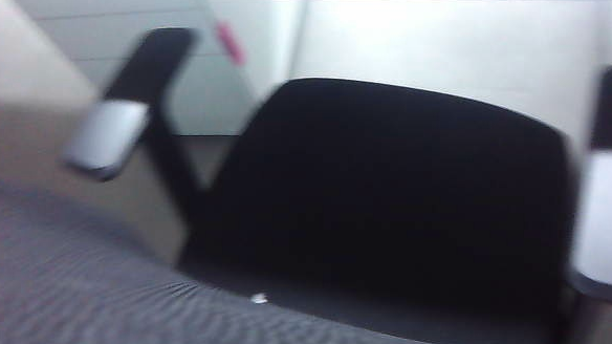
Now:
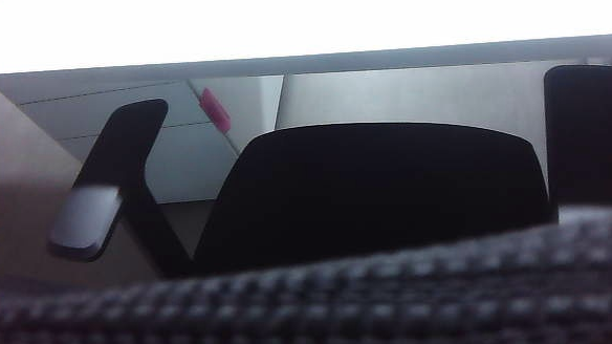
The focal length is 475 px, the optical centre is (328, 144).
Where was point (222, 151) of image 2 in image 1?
[236, 87]
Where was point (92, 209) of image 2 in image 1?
[115, 128]
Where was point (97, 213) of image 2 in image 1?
[120, 133]
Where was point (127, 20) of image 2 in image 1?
out of view
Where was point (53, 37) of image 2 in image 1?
out of view
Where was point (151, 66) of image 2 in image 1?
out of view
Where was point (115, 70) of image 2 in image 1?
out of view
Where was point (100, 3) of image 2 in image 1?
out of view
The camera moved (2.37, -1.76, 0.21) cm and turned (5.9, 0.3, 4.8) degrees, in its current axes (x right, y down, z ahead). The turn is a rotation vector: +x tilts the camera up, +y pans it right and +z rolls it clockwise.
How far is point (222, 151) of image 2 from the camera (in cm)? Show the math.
Same point in image 1: (236, 87)
Lens distortion: small
Corrected for the turn = (236, 87) rotated by (-5.9, -0.3, -4.8) degrees = (232, 144)
Shift in x = 232 - 222 = 10 px
Pixels from centre = 232 - 328 = -96 px
Depth = (focal length * move right - pixels from centre * move ahead) / shift = (475 * 2.37 - (-96) * 0.21) / 10 = (1125.75 - (-20.16)) / 10 = 1145.91 / 10 = 114.6 cm
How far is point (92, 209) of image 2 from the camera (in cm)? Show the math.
Same point in image 1: (115, 128)
Lens distortion: small
Corrected for the turn = (115, 128) rotated by (-5.9, -0.3, -4.8) degrees = (113, 195)
Shift in x = 113 - 92 = 21 px
Pixels from centre = 113 - 328 = -215 px
Depth = (focal length * move right - pixels from centre * move ahead) / shift = (475 * 2.37 - (-215) * 0.21) / 21 = (1125.75 - (-45.15)) / 21 = 1170.9 / 21 = 55.8 cm
